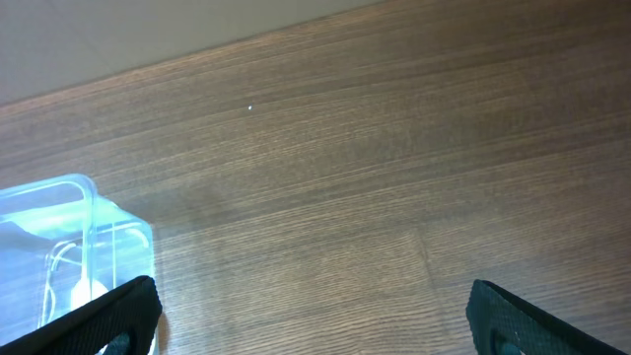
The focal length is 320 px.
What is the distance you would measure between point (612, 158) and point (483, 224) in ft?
0.482

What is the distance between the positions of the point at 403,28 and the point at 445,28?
49 mm

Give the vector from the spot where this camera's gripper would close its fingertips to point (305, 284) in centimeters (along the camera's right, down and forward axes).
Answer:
(-0.7, 6.4, 19.6)

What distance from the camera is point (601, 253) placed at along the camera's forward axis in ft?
0.910

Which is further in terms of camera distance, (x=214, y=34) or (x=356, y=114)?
(x=214, y=34)

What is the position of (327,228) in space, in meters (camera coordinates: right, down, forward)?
(0.015, 0.050, 0.308)

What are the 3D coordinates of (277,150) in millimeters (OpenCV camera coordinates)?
(-38, -28, 345)

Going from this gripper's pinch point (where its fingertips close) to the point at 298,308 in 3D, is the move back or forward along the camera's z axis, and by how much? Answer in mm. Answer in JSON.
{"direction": "forward", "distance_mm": 189}

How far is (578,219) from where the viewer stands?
290mm

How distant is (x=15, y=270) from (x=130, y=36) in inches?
10.83

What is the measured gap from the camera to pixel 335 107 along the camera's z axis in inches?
14.10

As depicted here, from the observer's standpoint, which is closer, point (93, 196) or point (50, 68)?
point (93, 196)

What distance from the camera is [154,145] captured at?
0.362 m

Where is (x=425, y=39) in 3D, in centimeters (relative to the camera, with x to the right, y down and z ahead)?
(13.5, -16.4, 38.2)

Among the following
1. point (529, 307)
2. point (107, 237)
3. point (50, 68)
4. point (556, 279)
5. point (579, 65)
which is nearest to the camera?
point (529, 307)

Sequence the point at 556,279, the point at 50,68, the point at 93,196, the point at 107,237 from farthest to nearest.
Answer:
the point at 50,68 > the point at 107,237 > the point at 556,279 > the point at 93,196

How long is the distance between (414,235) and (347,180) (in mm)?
82

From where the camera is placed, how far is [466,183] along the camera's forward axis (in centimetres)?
31.2

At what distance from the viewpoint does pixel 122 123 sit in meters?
0.378

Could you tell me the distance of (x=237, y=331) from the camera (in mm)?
281

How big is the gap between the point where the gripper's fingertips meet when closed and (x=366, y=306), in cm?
20.6

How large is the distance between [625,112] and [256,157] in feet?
1.255

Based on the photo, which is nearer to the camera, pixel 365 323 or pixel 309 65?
pixel 365 323

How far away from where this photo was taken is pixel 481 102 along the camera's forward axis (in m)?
0.344

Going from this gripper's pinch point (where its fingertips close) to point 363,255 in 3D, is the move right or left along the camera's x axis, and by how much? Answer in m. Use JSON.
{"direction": "right", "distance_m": 0.047}

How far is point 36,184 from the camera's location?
243mm

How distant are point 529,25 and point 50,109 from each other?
23.41 inches
